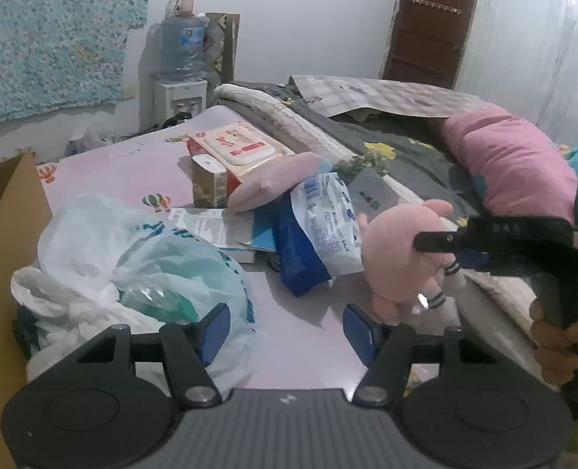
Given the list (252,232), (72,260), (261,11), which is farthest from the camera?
(261,11)

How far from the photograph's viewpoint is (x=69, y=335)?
131 mm

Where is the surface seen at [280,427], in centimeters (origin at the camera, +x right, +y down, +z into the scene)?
(-0.2, 3.9, 4.9)

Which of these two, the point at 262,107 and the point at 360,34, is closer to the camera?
the point at 262,107

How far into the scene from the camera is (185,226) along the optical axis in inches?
12.63

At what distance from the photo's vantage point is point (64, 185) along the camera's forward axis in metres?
0.394

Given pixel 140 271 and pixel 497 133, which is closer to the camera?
pixel 140 271

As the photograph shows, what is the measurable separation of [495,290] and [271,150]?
1.196 feet

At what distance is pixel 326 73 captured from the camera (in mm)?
2114

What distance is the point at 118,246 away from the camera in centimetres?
17.7

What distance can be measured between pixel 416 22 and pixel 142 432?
2.969m

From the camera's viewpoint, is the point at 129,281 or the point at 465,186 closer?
the point at 129,281

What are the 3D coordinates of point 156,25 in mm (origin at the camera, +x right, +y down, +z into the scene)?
(-764, -1220, 1230)

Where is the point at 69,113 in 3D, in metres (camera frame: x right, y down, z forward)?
(-1.271, -0.713, 1.222)

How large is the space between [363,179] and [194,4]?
1692mm

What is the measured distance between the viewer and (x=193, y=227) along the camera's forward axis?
32.2cm

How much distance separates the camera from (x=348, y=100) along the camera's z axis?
2.062ft

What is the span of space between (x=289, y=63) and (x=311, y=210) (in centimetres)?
202.0

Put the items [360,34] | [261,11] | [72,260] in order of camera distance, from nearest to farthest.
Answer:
[72,260]
[261,11]
[360,34]

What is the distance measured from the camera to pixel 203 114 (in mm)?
617

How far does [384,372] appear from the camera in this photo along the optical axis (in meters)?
0.068

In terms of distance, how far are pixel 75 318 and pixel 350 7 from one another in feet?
8.551

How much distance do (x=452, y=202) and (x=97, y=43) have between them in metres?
1.792
